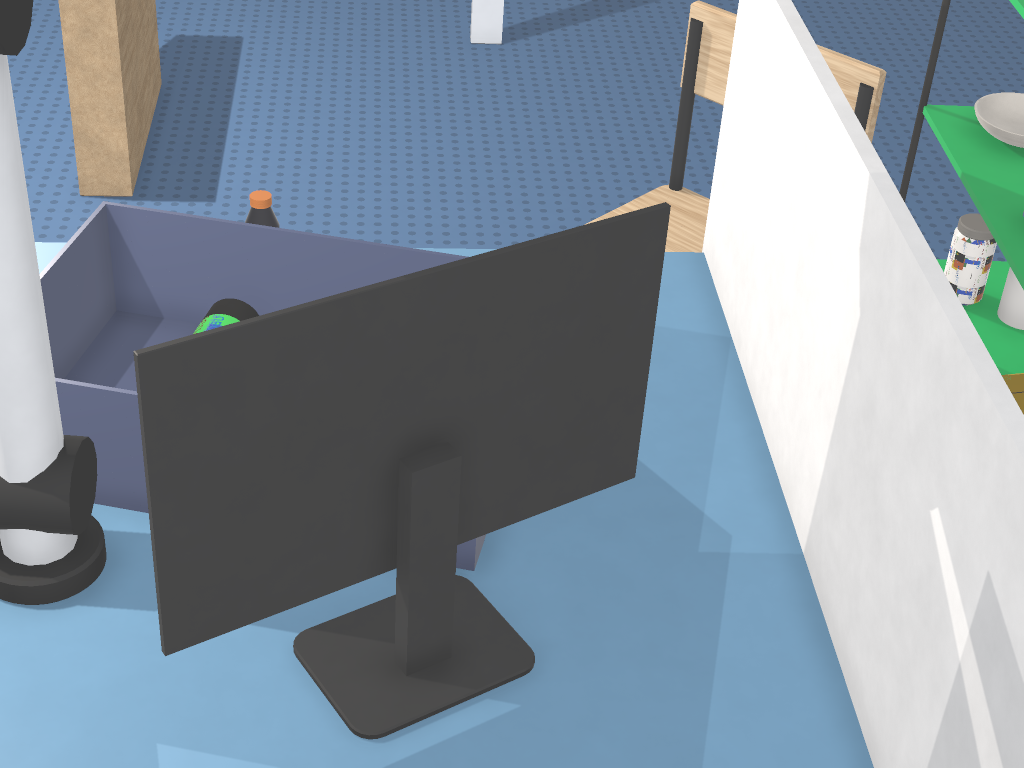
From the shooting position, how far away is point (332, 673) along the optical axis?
1.648 meters

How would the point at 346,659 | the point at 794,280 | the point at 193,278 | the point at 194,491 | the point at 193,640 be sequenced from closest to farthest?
the point at 194,491 < the point at 193,640 < the point at 346,659 < the point at 794,280 < the point at 193,278

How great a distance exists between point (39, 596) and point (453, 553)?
1.539 ft

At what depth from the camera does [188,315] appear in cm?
217.7

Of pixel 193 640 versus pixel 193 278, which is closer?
pixel 193 640

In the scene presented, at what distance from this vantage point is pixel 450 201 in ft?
13.370

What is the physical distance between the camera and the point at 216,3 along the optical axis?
505.2cm

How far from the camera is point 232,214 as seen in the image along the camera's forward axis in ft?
12.974

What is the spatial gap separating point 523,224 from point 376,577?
2.305m

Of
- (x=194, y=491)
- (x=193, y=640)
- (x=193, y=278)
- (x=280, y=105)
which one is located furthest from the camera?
(x=280, y=105)

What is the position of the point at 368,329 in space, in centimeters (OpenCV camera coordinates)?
(-12.7, -4.8, 140.8)

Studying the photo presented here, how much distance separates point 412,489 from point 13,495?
0.449 meters

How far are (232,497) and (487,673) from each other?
0.386m

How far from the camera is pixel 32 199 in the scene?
12.983 ft

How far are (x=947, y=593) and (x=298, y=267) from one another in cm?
102.2

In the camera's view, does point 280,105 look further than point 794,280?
Yes

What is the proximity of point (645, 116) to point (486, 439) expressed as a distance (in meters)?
3.124

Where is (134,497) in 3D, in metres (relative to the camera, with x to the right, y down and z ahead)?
(-0.439, 0.132, 1.845)

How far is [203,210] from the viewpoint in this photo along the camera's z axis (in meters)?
3.962

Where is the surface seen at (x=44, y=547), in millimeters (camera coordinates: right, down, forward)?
(-504, 176, 1709)

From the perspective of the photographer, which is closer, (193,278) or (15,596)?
(15,596)

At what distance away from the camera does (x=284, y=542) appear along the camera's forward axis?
148.7 centimetres

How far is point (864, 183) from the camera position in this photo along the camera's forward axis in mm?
1644
